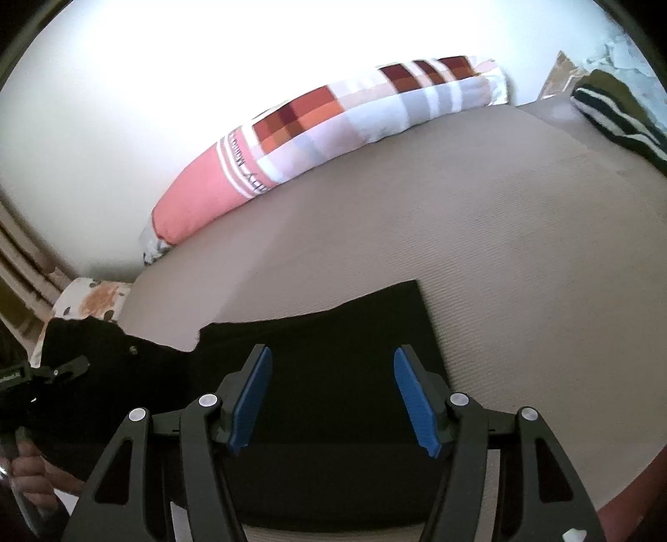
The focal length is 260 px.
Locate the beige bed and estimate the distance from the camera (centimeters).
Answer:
(479, 233), 23.9 centimeters

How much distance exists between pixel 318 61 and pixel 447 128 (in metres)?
0.296

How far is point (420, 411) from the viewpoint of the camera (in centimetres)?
7.9

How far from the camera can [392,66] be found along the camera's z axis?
1.183 feet

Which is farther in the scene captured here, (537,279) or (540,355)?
(537,279)

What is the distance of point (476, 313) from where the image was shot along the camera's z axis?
0.197m

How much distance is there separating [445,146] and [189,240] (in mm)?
618

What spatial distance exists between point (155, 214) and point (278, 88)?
462 mm

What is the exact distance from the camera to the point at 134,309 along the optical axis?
552mm

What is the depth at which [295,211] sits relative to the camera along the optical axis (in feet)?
1.385

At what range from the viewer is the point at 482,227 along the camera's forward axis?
24.2cm

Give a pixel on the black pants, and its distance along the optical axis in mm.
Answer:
[333, 333], 246 mm

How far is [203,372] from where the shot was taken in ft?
0.916

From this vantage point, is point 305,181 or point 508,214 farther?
point 305,181

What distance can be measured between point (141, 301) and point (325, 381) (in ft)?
1.985

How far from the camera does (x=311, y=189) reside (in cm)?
44.5

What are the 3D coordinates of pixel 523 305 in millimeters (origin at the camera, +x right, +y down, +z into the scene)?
(166, 20, 177)

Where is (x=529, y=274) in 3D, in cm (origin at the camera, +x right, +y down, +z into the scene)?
(18.4, -0.8, 18.8)

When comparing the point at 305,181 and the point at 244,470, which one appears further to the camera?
the point at 305,181
